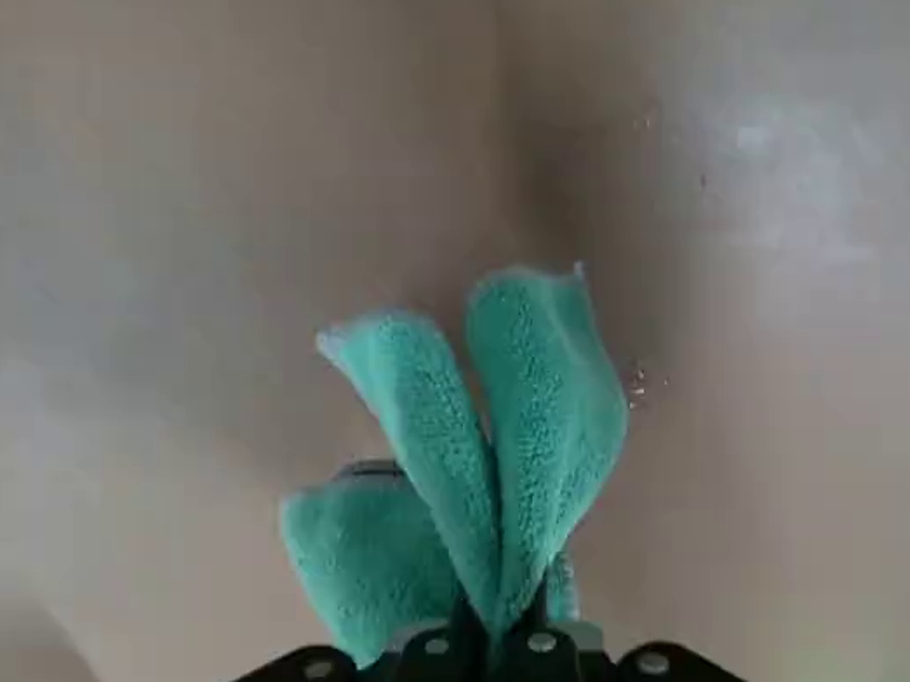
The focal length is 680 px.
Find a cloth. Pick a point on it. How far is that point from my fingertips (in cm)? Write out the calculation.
Where the fingertips would meet: pixel (511, 581), depth ≈ 15.6 cm
Cloth: pixel (381, 550), depth ≈ 18.0 cm
Ahead = object depth − fingertip depth = 18.0 − 15.6 = 2.4 cm
Right of the fingertips ≈ -3.6 cm
Down from the fingertips ≈ 0.0 cm
Distance = √(ahead² + right² + down²) = √(2.4² + (-3.6)² + 0.0²) = 4.3 cm
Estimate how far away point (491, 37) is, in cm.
25.0
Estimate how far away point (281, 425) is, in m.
0.29
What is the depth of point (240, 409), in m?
0.28
